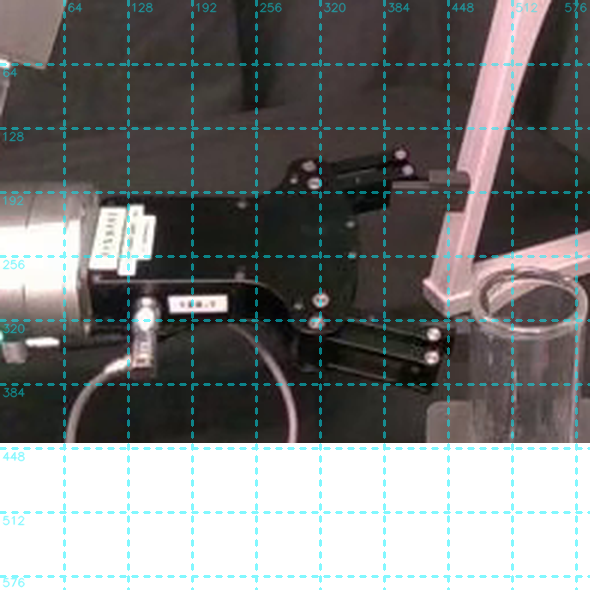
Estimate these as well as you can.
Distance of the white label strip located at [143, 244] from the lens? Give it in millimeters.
Maybe 347 mm.
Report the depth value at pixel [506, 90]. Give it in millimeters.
Its depth is about 462 mm.
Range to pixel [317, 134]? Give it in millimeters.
The depth is 756 mm.
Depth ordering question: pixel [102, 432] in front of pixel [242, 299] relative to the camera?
nope
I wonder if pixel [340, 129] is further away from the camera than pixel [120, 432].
yep
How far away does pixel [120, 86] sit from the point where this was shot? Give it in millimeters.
Estimated at 771 mm.
